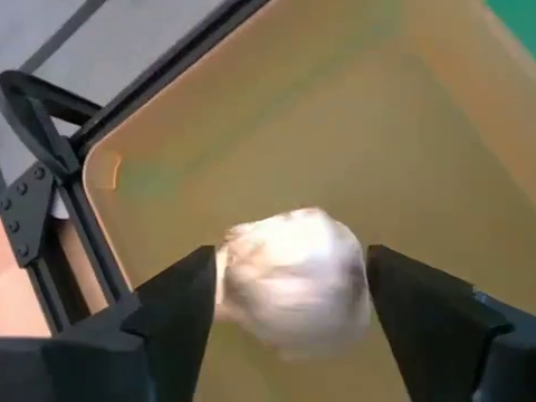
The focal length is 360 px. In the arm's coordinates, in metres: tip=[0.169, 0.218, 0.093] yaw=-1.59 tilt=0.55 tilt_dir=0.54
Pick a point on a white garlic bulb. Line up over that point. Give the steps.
White garlic bulb: at (292, 286)
Where the gripper would land: (297, 265)
Gap right in the picture ~ -0.002 m
Gap up in the picture ~ -0.006 m
Picture right, in the arm's axes = (cos(yaw), sin(yaw)) = (cos(-1.59), sin(-1.59)) = (-0.019, -1.000)
Picture up, in the arm's axes = (-sin(yaw), cos(yaw)) = (1.000, -0.019)
Move = gap right * picture right + gap up * picture up = -0.002 * (-0.019, -1.000) + (-0.006) * (1.000, -0.019) = (-0.006, 0.002) m
Target = tip + move = (0.169, 0.218) + (-0.006, 0.002) = (0.163, 0.220) m
Distance to move = sqrt((-0.006)**2 + 0.002**2) = 0.006 m
Lined up already (within 0.02 m)? 0.006 < 0.02, so yes
